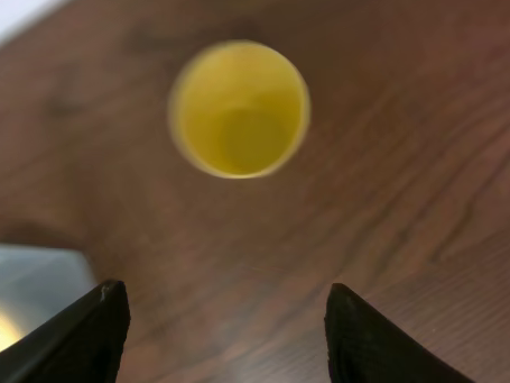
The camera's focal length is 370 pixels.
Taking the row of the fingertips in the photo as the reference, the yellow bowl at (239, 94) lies above it.
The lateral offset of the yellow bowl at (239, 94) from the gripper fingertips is 1 cm to the right.
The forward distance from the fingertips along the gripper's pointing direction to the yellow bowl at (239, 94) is 19 cm.
